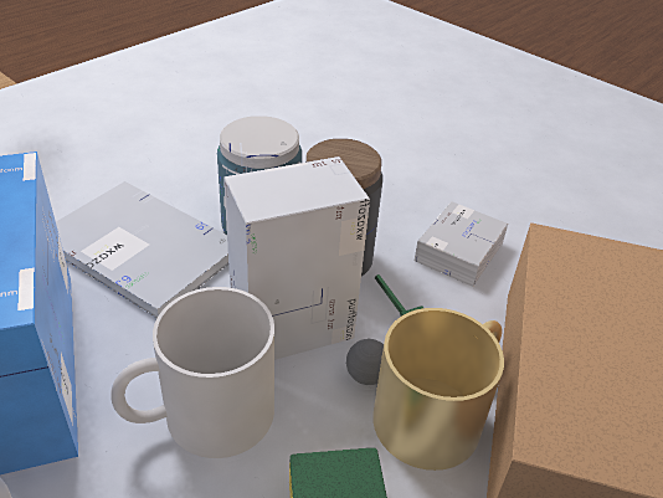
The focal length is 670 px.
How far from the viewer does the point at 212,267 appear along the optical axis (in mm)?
682

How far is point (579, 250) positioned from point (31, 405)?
46.0cm

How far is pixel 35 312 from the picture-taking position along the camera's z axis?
43.7cm

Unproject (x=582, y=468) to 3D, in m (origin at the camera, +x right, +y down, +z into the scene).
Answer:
(0.160, 0.140, 0.433)

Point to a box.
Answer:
(299,249)

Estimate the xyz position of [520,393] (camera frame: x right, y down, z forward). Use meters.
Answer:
(0.133, 0.101, 0.475)

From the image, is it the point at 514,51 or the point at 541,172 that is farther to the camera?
the point at 514,51

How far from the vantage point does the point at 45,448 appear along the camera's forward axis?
50.7 cm

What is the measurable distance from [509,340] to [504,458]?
0.460 feet

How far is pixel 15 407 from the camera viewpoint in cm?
47.0

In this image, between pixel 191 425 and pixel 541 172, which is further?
pixel 541 172

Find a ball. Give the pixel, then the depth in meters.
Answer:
(365,360), 0.569 meters

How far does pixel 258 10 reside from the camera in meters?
1.217

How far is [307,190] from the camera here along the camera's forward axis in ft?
1.734

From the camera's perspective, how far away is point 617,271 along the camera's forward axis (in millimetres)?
579

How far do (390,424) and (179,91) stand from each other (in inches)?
25.09

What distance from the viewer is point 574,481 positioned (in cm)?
43.1

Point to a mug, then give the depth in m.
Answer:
(442, 369), 0.585 m

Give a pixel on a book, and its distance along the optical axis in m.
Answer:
(142, 247), 0.690 m
